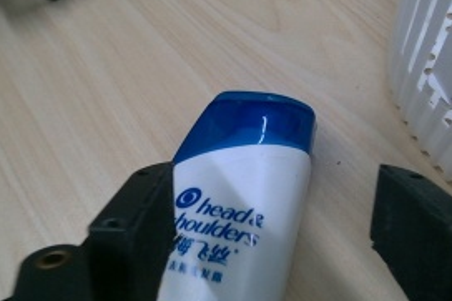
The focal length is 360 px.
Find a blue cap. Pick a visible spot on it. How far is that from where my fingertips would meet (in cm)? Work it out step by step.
Where the fingertips would meet: pixel (267, 182), depth ≈ 11.2 cm
Blue cap: pixel (248, 117), depth ≈ 13.6 cm
Ahead = object depth - fingertip depth = 13.6 - 11.2 = 2.4 cm
Right of the fingertips ≈ -0.5 cm
Down from the fingertips ≈ -2.3 cm
Total distance = √(ahead² + right² + down²) = √(2.4² + (-0.5)² + (-2.3)²) = 3.4 cm
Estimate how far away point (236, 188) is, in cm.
12.2
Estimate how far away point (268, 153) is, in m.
0.128
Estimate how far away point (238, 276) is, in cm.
11.1
